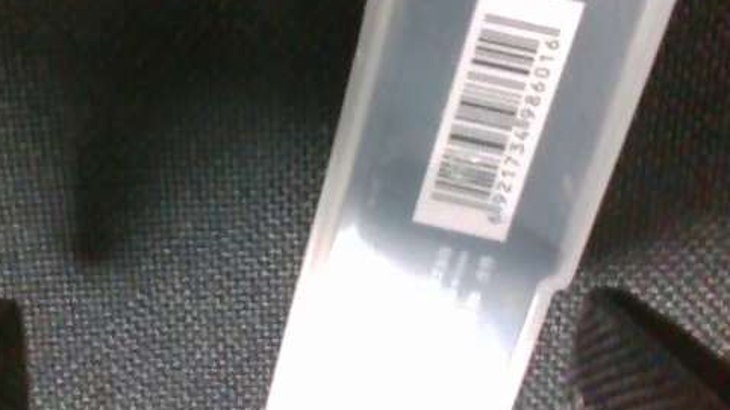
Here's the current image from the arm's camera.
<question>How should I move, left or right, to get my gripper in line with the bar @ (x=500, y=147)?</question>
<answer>right</answer>
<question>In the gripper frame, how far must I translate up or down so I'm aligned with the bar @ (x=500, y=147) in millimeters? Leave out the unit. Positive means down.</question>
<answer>-26</answer>
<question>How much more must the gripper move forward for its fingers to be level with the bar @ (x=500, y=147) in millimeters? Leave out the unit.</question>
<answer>11</answer>
